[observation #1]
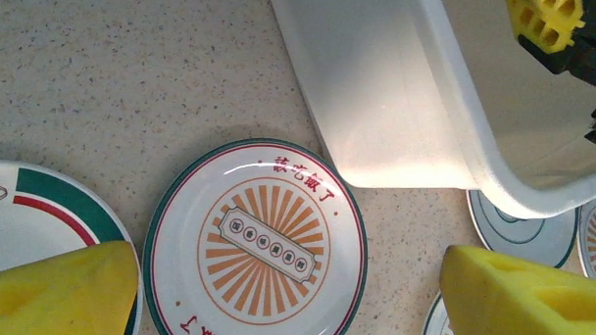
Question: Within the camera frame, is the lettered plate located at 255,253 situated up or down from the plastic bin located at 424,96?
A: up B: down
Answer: B: down

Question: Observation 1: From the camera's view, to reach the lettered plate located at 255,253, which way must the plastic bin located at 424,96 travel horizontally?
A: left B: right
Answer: A: left

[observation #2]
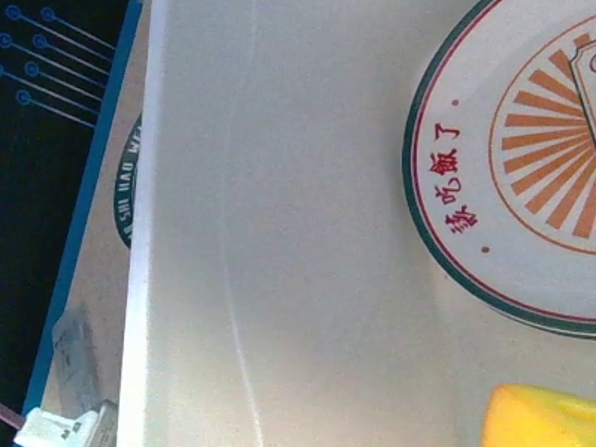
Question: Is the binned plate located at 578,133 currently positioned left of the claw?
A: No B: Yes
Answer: A: No

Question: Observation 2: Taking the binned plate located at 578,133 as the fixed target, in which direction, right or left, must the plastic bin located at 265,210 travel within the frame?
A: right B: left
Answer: A: right

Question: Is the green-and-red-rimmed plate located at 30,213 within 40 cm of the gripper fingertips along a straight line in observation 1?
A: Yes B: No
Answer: A: Yes

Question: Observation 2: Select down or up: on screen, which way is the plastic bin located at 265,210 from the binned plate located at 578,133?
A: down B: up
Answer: A: down

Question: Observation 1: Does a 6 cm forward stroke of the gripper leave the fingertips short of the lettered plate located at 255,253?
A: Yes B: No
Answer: A: Yes

